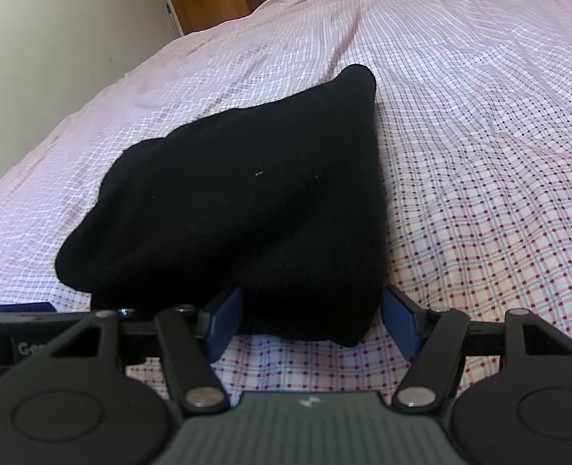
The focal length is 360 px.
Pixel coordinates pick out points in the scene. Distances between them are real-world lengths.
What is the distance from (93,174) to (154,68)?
2.255 feet

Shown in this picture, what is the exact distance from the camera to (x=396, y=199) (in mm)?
198

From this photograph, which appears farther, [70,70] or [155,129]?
[70,70]

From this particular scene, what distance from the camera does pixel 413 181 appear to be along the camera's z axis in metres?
0.20

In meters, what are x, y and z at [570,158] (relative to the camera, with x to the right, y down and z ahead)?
(0.182, -0.045, 0.173)

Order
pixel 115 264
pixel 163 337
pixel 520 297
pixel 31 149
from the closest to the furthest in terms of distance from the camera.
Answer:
pixel 163 337, pixel 520 297, pixel 115 264, pixel 31 149

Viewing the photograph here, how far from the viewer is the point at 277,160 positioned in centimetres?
22.2

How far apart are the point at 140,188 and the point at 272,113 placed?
119 millimetres

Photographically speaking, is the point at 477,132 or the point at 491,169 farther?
the point at 477,132

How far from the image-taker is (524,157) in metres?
0.18

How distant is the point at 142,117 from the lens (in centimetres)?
55.7

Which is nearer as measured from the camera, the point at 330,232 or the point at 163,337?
the point at 163,337

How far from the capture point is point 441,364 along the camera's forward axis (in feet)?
0.21

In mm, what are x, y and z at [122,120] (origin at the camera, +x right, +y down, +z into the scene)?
(-313, -205, 604)

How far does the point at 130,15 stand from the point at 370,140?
3000mm

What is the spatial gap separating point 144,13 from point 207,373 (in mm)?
3296

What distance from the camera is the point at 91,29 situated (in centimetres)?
196.3

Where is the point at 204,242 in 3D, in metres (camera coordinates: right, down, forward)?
(-0.044, 0.006, 0.191)

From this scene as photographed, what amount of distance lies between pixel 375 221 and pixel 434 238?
31mm

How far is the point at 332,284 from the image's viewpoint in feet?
0.52

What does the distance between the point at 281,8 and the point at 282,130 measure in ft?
3.92

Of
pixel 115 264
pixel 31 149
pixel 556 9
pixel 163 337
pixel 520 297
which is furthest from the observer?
pixel 31 149

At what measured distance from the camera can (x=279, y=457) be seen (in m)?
0.05
